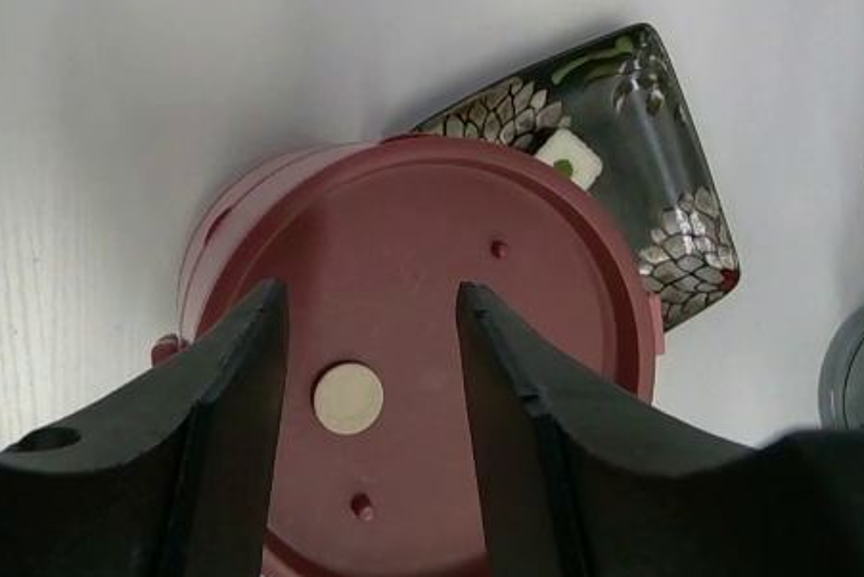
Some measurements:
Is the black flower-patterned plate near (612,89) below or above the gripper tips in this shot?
Above
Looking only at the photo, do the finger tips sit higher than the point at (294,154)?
No
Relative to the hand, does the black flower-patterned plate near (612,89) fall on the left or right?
Right
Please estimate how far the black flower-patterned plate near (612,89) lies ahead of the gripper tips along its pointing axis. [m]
0.278 meters
